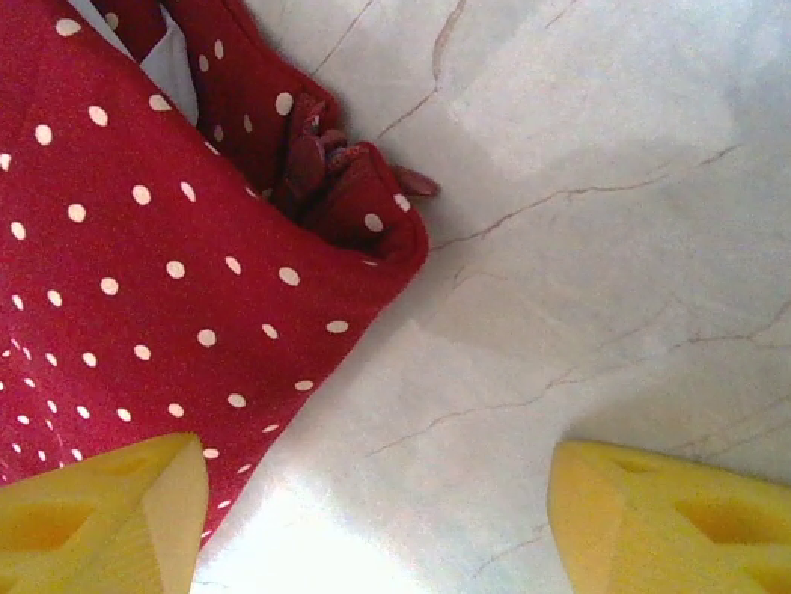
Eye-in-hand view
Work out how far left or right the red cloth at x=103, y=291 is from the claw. 5 centimetres left
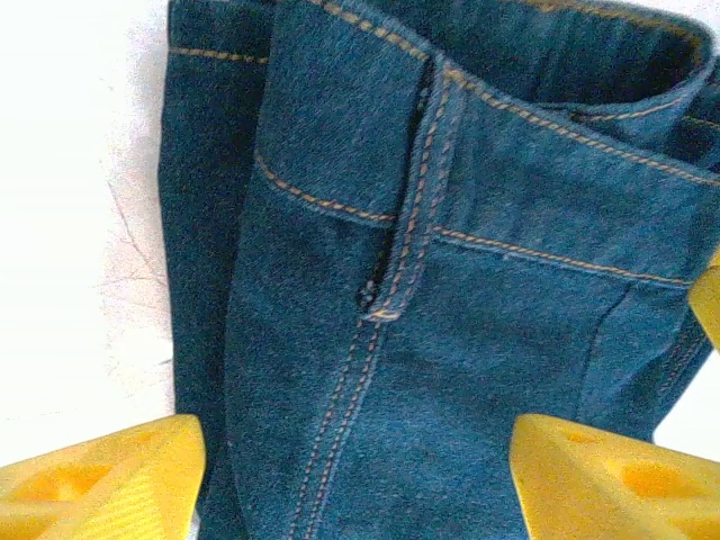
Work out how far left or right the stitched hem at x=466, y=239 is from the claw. 3 centimetres right
